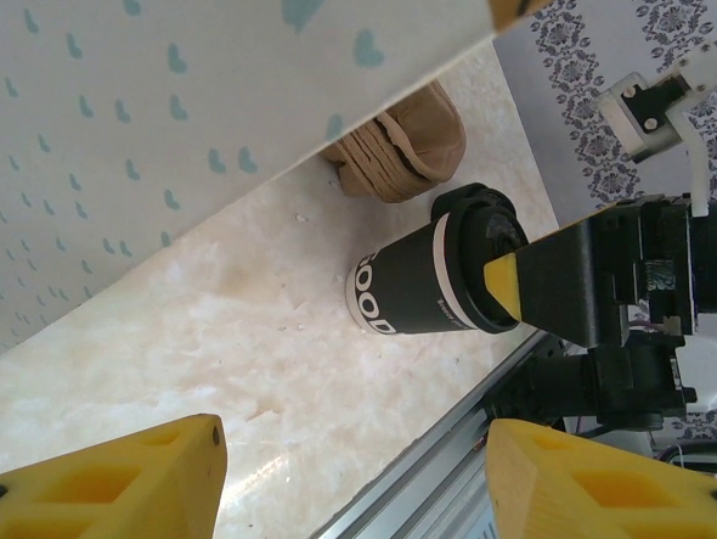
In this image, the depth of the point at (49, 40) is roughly 3 in.
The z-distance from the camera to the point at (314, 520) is 12 in.
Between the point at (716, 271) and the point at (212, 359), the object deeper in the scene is the point at (212, 359).
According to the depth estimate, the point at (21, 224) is 4 in from the camera.
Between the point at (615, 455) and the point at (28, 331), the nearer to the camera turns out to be the point at (615, 455).
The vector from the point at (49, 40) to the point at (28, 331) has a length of 5 in.
